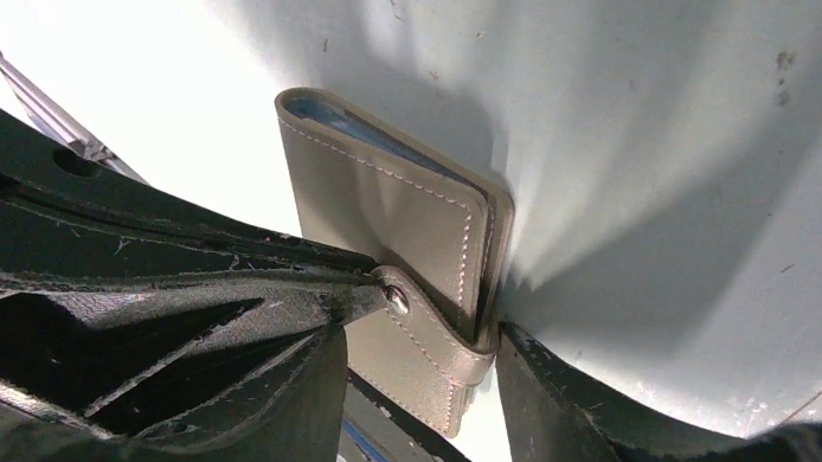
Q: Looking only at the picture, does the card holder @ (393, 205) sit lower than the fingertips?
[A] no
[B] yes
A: A
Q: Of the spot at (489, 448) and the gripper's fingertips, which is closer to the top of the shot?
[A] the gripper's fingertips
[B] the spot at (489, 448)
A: A
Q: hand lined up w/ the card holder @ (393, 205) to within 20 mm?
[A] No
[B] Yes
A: A
